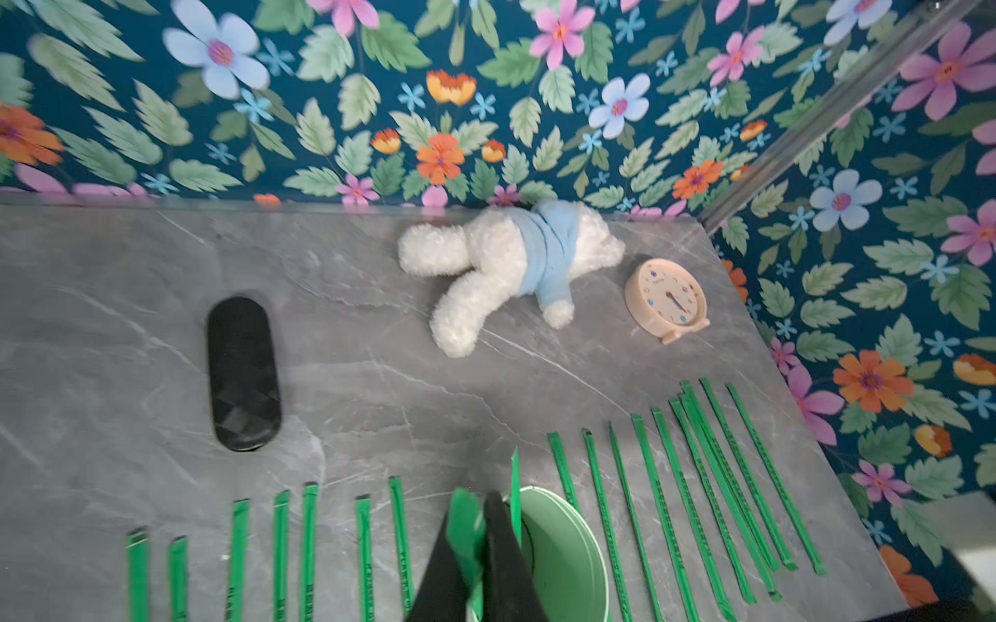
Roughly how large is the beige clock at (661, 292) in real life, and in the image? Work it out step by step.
Physical size ~ 12.6 cm
Opposite edges: (646, 261), (682, 334)
Apparent size = sqrt((682 - 646)**2 + (334 - 261)**2) = 81 px
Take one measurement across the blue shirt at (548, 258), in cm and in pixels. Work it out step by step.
Physical size ~ 12.6 cm
Opposite edges: (539, 204), (555, 301)
Apparent size = sqrt((555 - 539)**2 + (301 - 204)**2) = 98 px
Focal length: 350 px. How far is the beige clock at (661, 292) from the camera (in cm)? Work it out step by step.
Distance from the camera = focal length * physical size / apparent size = 350 * 12.6 / 81 = 54.4 cm
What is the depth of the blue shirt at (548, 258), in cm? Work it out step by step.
Distance from the camera = focal length * physical size / apparent size = 350 * 12.6 / 98 = 45.0 cm
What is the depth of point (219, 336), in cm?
37.3
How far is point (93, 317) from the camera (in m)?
0.383
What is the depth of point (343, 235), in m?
0.506
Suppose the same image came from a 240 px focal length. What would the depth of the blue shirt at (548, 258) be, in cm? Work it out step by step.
Distance from the camera = focal length * physical size / apparent size = 240 * 12.6 / 98 = 30.9 cm
